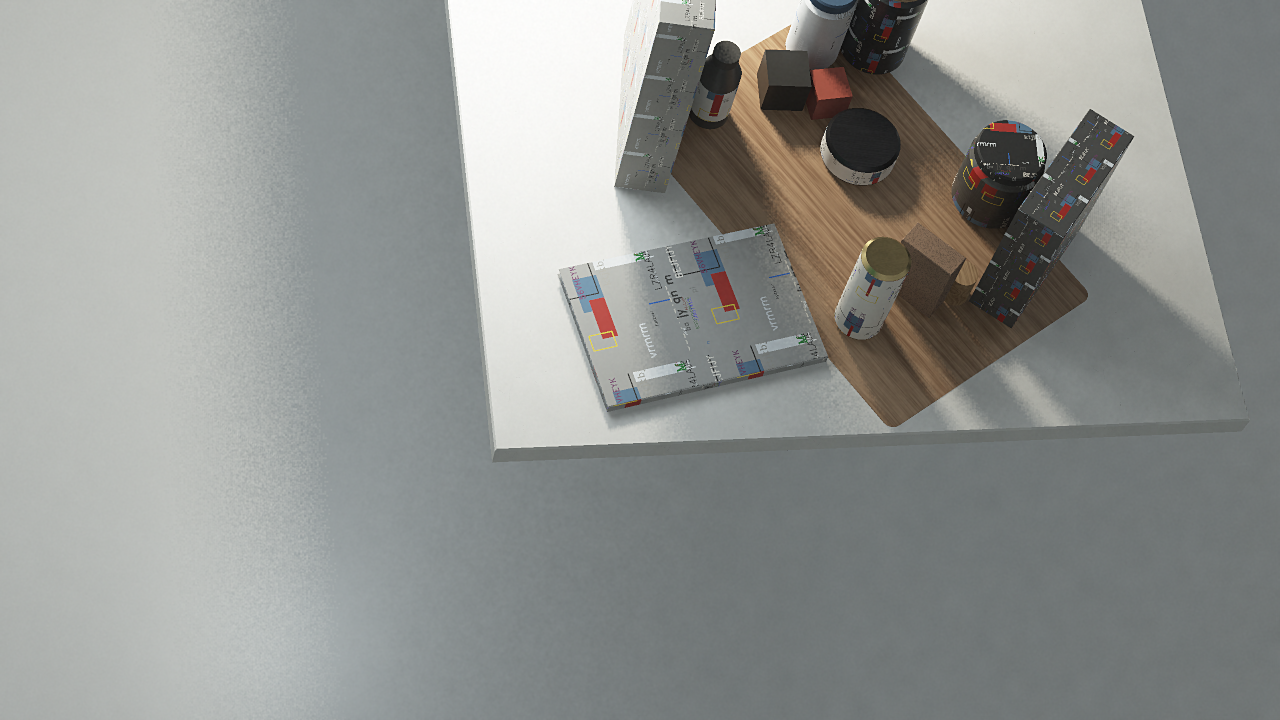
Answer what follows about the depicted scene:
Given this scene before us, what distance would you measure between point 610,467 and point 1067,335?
874 millimetres

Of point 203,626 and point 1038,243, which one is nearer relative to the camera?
point 1038,243

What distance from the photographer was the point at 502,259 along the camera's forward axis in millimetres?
2713

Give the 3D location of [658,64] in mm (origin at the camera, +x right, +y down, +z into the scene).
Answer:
(19, -298, 2575)

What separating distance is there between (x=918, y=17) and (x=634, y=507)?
90.7 cm

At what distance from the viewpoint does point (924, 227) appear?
106.40 inches

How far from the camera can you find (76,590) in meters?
3.268

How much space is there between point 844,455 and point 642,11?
1017mm

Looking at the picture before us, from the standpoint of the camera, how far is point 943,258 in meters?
2.688

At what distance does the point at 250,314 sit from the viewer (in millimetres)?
3496

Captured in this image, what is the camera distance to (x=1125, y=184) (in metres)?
2.886

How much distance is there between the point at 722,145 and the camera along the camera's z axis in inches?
111.26

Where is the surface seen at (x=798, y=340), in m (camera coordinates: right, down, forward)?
(0.168, -0.021, 2.709)

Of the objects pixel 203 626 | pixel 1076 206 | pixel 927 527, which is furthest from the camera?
pixel 927 527

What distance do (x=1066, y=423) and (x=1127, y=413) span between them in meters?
0.071

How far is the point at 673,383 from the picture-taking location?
104.75 inches

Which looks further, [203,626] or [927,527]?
[927,527]

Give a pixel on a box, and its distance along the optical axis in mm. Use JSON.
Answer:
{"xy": [659, 86], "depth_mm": 2609}
